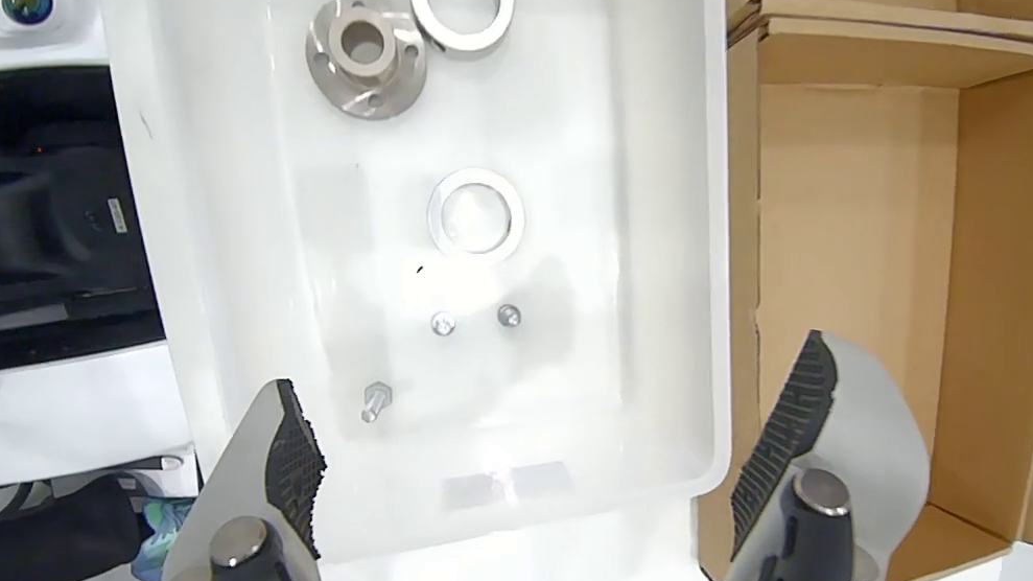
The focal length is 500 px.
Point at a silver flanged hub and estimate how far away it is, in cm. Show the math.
Position in the image: (362, 46)
Edge pixels: (306, 55), (425, 55)
Size in pixels = 425 - 306 = 119 px
Actual size ~ 5.4 cm
Depth = focal length * actual size / size in pixels = 500 * 5.4 / 119 = 22.7 cm
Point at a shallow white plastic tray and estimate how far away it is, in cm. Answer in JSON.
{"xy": [294, 256], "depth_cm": 25.9}
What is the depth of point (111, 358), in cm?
55.3
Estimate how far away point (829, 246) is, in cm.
32.1
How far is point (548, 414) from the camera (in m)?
0.303
